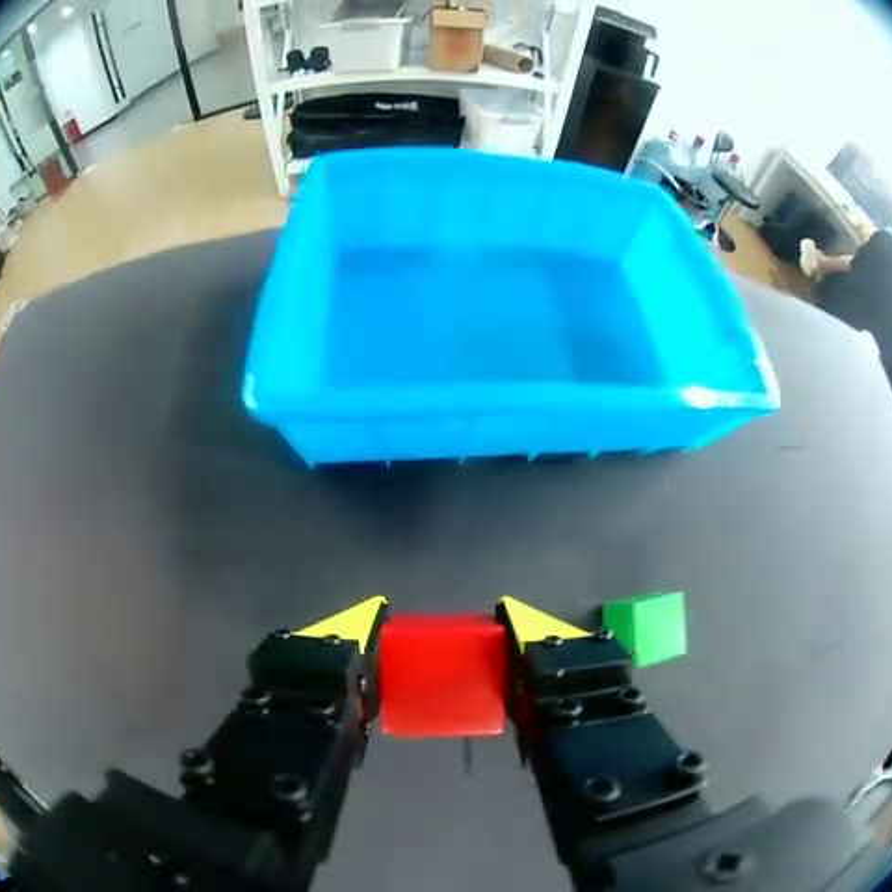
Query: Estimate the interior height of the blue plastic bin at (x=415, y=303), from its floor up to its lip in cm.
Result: 6.9 centimeters.
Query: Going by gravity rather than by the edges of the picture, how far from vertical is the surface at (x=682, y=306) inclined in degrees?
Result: 3°.
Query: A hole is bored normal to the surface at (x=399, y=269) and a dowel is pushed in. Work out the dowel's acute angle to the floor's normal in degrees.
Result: 5°.
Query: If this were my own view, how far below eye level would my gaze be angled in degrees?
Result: 68°.
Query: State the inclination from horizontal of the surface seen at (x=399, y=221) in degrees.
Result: 83°.
